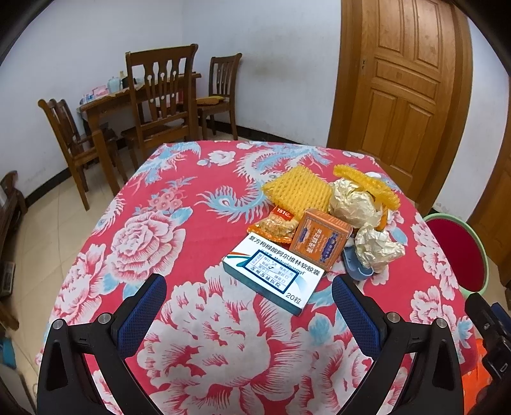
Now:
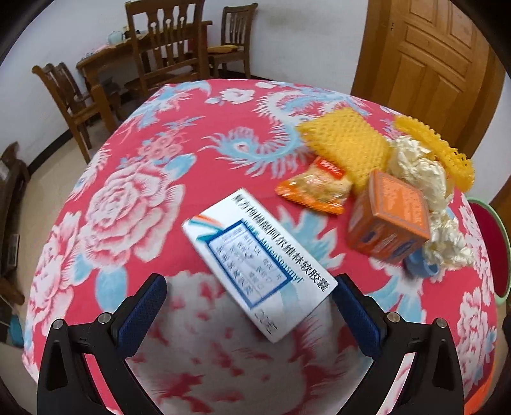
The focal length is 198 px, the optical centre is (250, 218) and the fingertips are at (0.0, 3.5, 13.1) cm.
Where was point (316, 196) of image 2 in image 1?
[273, 233]
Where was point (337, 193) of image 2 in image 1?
[288, 230]
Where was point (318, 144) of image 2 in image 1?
[275, 198]
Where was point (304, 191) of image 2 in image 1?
[265, 230]
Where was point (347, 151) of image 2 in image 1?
[296, 201]
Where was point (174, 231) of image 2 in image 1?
[180, 259]
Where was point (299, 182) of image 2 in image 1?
[261, 224]
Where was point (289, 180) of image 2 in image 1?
[255, 224]
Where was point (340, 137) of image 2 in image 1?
[292, 191]
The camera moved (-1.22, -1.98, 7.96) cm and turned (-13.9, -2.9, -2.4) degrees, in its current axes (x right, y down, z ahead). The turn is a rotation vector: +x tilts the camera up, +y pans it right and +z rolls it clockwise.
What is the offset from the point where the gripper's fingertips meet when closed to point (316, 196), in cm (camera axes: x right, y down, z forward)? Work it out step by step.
Match in image 1: (273, 233)
Lens distortion: too large to triangulate
Estimated depth ≈ 14.7 cm
Right of the camera ≈ 5.1 cm
Down from the camera ≈ -1.7 cm
From the fingertips = (right, down, depth) - fingertips = (5.1, -1.7, 14.7) - (0.0, 3.5, 13.1) = (5.1, -5.2, 1.6) cm
Between the fingers? no
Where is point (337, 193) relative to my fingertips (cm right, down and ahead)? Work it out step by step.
Match in image 1: (288, 230)
Lens distortion: too large to triangulate
Estimated depth ≈ 14.3 cm
Right of the camera ≈ 6.8 cm
Down from the camera ≈ -1.9 cm
From the fingertips = (right, down, depth) - fingertips = (6.8, -1.9, 14.3) - (0.0, 3.5, 13.1) = (6.8, -5.4, 1.2) cm
Between the fingers? no
